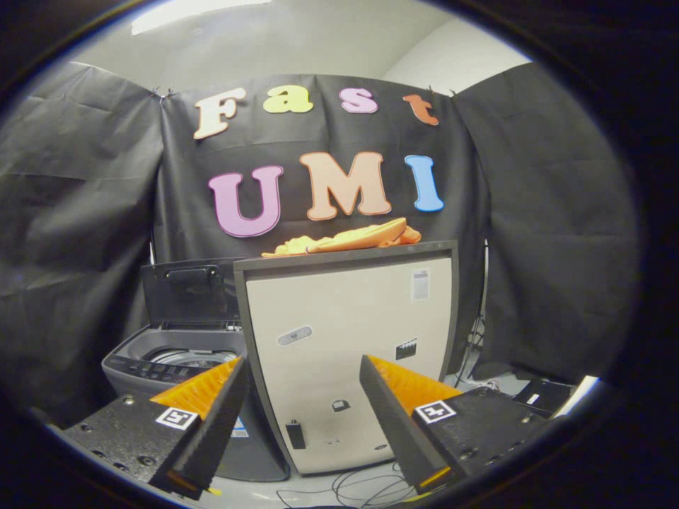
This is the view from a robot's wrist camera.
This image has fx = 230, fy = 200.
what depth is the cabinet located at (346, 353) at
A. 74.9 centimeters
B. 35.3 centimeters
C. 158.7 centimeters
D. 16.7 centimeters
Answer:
B
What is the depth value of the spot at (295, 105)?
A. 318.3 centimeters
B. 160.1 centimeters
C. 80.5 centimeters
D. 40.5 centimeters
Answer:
C
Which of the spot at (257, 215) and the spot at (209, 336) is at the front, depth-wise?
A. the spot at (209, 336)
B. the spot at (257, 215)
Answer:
A
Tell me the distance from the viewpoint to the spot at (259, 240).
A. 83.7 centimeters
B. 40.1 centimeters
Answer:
A
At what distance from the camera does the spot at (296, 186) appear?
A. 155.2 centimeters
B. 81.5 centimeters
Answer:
B
